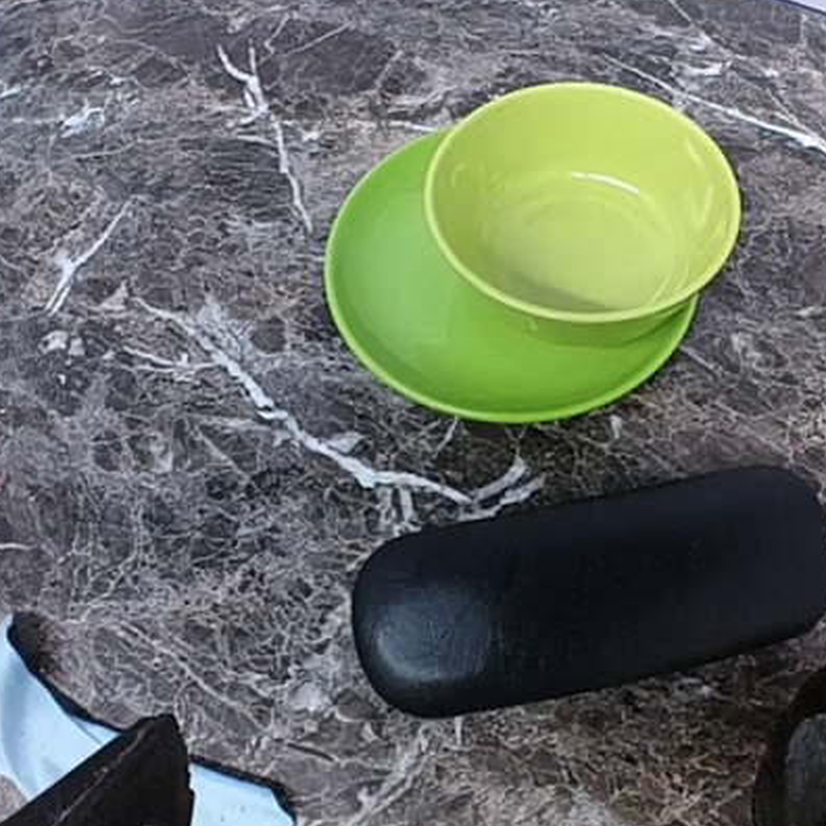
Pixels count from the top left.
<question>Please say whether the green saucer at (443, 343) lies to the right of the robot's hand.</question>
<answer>No.</answer>
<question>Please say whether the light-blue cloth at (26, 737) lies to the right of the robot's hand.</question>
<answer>No.</answer>
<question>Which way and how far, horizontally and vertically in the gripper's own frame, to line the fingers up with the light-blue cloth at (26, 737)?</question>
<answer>You'd move 6.9 inches to the left and 4.7 inches down.</answer>
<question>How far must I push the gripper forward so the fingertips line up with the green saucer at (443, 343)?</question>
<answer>7.8 inches or so.</answer>
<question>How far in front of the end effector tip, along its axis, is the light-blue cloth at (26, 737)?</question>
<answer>Around 3.0 inches to go.</answer>
